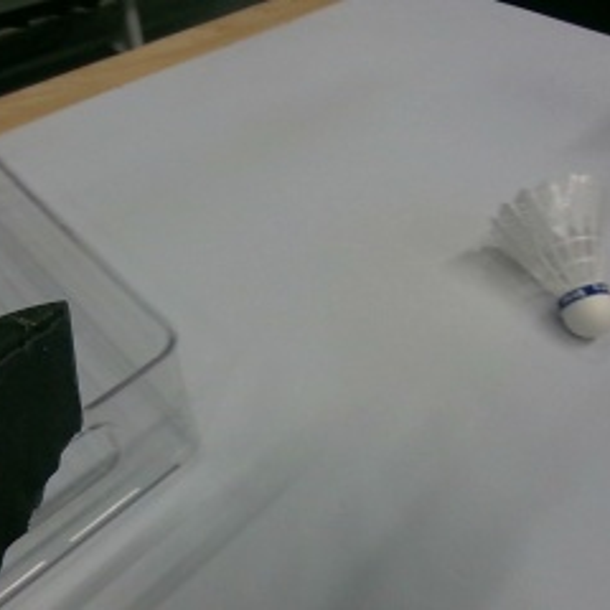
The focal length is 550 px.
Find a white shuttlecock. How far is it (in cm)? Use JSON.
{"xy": [562, 250], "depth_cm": 28.5}
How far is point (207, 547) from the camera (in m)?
0.22
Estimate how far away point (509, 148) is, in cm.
41.0
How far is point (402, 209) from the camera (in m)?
0.36
